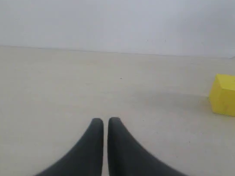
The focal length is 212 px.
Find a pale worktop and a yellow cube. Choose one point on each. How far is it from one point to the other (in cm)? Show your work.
Pale worktop: pixel (34, 98), depth ~ 46.1 cm
Yellow cube: pixel (228, 96), depth ~ 40.9 cm
Difference across the image ~ 38.8 cm
Depth difference = 46.1 - 40.9 = 5.2 cm
Straight-line distance = sqrt(difference across the image**2 + depth difference**2) = sqrt(38.8**2 + 5.2**2) = 39.1 cm
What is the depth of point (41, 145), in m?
0.349
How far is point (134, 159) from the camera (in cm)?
7.3
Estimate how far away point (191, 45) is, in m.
0.662
